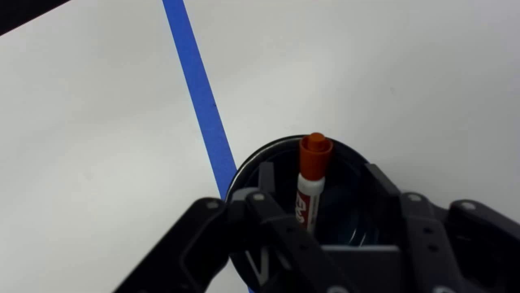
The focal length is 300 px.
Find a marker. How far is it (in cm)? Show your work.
Position in the image: (315, 143)
Edges: (297, 179), (324, 185)
Apparent span = √((324 - 297)² + (185 - 179)²) = 28 px
Physical span ≈ 1.6 cm
Distance = focal length × physical span / apparent span = 300 × 1.6 / 28 = 17.1 cm
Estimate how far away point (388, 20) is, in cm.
28.7
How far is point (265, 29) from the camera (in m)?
0.31
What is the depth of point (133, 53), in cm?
34.3
